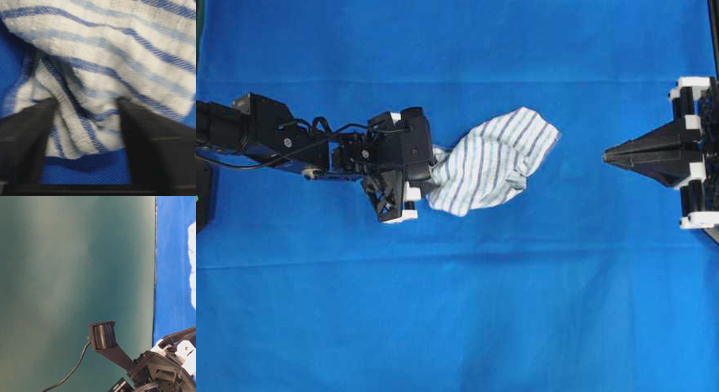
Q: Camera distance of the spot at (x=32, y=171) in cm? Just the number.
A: 12.2
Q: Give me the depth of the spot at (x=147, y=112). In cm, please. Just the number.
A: 13.3
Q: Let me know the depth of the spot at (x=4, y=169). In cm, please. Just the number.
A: 8.9
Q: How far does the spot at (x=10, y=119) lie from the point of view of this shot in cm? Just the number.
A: 11.7
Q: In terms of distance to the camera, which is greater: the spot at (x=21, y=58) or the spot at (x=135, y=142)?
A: spot at (x=21, y=58)
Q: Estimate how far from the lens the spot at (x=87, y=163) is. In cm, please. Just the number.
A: 16.9
